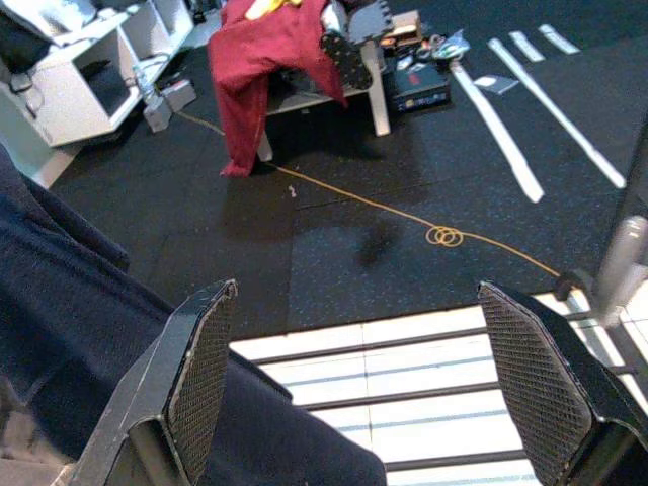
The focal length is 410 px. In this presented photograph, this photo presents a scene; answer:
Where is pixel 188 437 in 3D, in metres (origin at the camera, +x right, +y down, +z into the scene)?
(-0.024, 0.036, 0.075)

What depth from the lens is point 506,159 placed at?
4.059 ft

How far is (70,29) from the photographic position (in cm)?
194.2

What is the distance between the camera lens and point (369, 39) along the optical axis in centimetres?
113.9

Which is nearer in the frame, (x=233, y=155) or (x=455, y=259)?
(x=455, y=259)

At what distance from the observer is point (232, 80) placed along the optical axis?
1172mm

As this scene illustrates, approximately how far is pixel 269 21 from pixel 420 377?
41.32 inches

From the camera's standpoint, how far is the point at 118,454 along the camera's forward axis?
0.205 feet

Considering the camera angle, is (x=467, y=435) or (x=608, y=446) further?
(x=467, y=435)

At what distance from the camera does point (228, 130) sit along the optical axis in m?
1.33

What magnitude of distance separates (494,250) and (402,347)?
34.0cm

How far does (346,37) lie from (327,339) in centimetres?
76.3

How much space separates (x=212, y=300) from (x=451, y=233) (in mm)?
1051

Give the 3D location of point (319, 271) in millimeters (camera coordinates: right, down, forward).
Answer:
(-10, 86, 1108)

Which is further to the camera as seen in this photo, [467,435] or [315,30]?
[315,30]

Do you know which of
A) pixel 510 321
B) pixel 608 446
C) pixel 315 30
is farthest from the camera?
pixel 315 30

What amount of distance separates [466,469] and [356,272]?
19.73 inches

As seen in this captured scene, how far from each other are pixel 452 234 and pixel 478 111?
2.005ft

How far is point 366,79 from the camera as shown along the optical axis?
1.09m

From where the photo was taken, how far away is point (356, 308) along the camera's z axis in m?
1.00

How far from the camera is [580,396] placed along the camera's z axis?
0.07m

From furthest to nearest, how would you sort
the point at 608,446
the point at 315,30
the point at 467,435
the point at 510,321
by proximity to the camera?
the point at 315,30 > the point at 467,435 > the point at 510,321 > the point at 608,446

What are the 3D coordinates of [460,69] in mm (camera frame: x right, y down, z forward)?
(565, -703, 1704)
